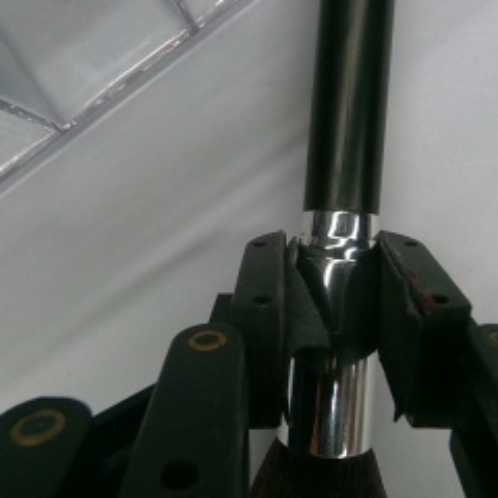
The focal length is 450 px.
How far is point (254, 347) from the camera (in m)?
0.071
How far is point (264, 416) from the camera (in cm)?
7.3
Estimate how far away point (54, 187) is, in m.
0.112
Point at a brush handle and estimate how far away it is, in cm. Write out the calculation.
Location: (349, 108)
Opposite edges: (314, 103), (384, 108)
Span in pixels = √((384 − 314)² + (108 − 103)²) = 70 px
True span ≈ 1.3 cm
Distance from the camera = focal length × true span / span in pixels = 450 × 1.3 / 70 = 8.4 cm
